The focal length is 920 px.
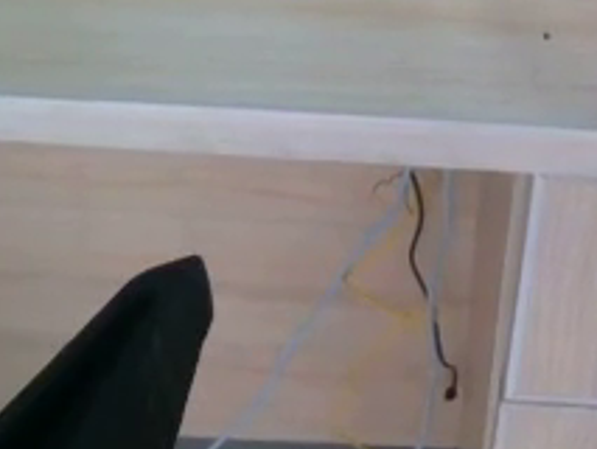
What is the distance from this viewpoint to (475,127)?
0.891 feet

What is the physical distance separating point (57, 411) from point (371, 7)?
245 mm

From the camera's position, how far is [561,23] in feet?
1.03

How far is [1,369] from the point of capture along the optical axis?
124.4cm

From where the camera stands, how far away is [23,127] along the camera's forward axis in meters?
0.29

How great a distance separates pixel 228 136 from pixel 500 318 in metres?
0.15

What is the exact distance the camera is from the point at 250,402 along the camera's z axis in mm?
1223

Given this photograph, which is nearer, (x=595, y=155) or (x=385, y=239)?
(x=595, y=155)

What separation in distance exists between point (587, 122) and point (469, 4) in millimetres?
72

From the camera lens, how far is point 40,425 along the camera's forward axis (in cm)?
9.8

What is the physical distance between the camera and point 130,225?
103.3 cm

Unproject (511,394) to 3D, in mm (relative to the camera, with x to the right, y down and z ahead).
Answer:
(91, 72, 385)

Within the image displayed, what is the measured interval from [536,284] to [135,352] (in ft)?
0.82

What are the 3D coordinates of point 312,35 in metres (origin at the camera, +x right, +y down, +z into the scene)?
(0.006, -0.060, 0.311)

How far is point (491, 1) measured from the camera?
1.064 feet

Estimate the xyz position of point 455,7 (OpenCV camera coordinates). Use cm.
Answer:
(5.5, -7.5, 32.2)

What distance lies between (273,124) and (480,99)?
2.45 inches

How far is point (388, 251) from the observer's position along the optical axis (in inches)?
38.22

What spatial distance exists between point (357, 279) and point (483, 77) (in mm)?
731
